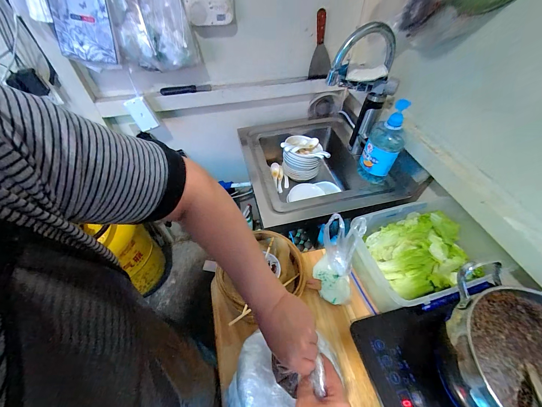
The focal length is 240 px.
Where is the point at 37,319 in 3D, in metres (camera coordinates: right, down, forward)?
(-0.138, 0.069, 0.142)

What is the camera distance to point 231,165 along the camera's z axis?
108.8 centimetres

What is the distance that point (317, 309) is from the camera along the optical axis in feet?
1.751

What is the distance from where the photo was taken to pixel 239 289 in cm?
33.6

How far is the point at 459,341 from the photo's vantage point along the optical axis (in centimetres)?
40.6

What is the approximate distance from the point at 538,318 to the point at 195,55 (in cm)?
95.2

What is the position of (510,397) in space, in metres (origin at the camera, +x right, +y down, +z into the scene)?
(0.340, 0.275, 0.339)

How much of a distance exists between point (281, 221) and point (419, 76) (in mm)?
576

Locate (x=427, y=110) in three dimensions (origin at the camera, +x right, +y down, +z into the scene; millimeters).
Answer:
(473, -281, 722)

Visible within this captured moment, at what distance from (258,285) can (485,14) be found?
687 millimetres

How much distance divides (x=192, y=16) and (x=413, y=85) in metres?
0.678

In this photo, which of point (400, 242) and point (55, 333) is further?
point (400, 242)

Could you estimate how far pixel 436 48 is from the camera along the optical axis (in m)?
0.614

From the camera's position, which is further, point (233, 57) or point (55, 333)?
point (233, 57)

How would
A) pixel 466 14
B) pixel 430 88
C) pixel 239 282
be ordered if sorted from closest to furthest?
pixel 239 282 → pixel 466 14 → pixel 430 88

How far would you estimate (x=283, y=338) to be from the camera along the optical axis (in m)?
0.321

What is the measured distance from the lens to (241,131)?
3.214 ft

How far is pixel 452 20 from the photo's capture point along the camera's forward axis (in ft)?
1.774

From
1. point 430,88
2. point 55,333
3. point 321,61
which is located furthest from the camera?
point 321,61

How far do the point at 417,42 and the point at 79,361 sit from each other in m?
0.942

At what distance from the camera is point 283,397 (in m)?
0.398

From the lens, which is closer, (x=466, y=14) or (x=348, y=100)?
(x=466, y=14)

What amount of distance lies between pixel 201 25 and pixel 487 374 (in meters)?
1.021
